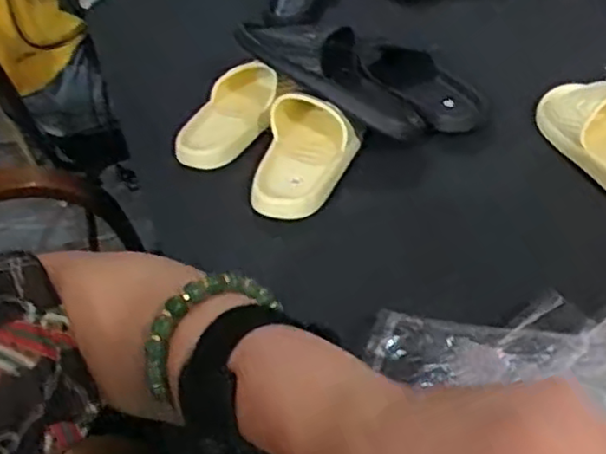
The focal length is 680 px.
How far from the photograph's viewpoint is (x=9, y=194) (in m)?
1.140

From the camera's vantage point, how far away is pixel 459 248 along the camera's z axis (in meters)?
0.716

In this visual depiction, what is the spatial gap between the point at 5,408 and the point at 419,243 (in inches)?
20.03

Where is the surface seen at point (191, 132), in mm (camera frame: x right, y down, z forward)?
(-139, -118, 847)

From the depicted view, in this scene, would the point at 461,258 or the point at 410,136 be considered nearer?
the point at 461,258

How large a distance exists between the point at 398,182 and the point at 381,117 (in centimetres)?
8.5

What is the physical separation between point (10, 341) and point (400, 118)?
58.2 cm

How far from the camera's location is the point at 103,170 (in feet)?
5.116

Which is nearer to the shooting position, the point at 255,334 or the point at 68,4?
the point at 255,334

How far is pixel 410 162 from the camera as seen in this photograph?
0.779 meters

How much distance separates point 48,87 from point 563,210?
1.152 meters

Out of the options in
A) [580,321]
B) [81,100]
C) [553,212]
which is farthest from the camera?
[81,100]

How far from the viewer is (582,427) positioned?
18.3 cm

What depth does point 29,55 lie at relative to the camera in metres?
1.464

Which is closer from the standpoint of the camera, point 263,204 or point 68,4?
point 263,204

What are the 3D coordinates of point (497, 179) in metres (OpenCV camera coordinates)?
(0.209, -0.051, 0.736)

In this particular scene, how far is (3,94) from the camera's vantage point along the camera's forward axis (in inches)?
61.94

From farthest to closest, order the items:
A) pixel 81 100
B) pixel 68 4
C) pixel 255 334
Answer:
pixel 68 4
pixel 81 100
pixel 255 334

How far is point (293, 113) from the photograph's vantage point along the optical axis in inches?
32.52

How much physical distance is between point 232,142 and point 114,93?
720mm

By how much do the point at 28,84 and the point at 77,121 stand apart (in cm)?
13.2

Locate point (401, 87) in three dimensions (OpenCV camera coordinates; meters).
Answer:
(0.130, -0.184, 0.901)

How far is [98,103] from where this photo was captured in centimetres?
146.9
